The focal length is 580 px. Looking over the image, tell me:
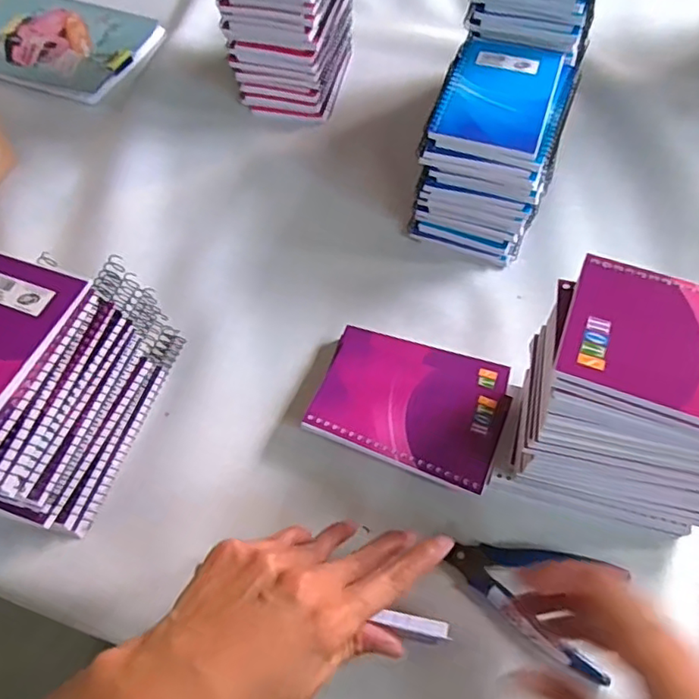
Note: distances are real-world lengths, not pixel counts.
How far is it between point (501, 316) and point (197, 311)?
255 mm

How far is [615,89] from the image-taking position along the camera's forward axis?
2.093ft

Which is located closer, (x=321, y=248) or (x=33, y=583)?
(x=33, y=583)

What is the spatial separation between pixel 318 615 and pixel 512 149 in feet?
1.132

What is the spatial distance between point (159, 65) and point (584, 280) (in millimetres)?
582

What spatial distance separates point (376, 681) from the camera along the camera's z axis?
0.347 metres

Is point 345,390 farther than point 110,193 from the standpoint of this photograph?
No

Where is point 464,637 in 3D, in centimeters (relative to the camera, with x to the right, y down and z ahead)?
(7.2, 18.1, 36.5)

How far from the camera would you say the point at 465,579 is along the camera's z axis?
372mm

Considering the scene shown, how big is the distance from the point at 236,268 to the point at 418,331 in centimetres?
17.2

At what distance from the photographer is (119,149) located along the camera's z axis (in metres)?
0.603

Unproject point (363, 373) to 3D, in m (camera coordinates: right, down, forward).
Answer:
(0.010, 0.018, 0.429)

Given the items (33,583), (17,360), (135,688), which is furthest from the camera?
(33,583)

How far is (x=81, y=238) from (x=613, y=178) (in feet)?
1.667

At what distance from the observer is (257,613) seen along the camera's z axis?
0.850 feet

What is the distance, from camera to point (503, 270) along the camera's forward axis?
20.21 inches

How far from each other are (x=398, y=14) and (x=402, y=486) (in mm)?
622

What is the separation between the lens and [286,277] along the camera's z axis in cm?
50.8

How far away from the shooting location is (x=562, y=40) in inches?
19.09

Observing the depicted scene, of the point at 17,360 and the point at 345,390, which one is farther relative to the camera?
the point at 345,390

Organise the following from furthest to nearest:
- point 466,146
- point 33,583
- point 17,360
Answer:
point 466,146 → point 33,583 → point 17,360

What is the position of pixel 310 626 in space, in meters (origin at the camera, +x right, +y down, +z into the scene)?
(-0.018, 0.125, 0.261)

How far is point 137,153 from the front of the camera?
0.601 meters
